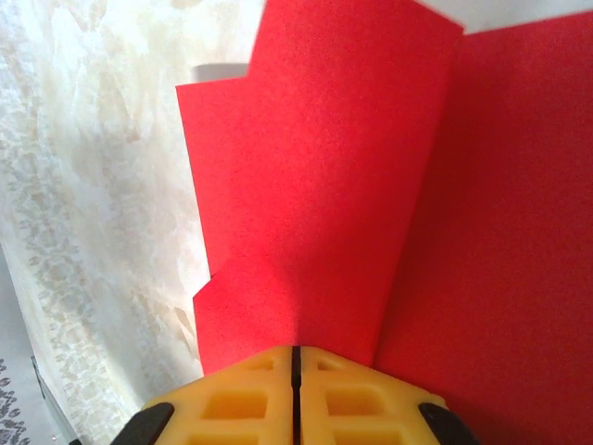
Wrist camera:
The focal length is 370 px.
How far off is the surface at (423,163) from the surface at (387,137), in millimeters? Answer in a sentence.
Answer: The direct distance between the surface at (387,137) and the surface at (423,163) works out to 8 millimeters.
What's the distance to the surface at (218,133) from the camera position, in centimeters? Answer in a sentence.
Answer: In this image, the depth of the surface at (218,133) is roughly 9.3 centimeters.
